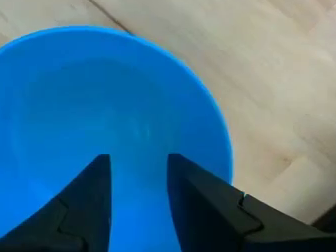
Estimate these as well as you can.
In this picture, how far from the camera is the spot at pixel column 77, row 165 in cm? 17.8
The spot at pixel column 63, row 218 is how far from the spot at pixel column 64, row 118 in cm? 11.2
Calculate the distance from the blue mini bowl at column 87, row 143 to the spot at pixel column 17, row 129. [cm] 3.8
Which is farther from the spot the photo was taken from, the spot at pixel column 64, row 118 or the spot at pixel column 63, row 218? spot at pixel column 64, row 118
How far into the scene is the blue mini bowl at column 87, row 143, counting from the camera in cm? 17.3
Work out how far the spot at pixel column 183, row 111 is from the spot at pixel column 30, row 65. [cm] 7.5
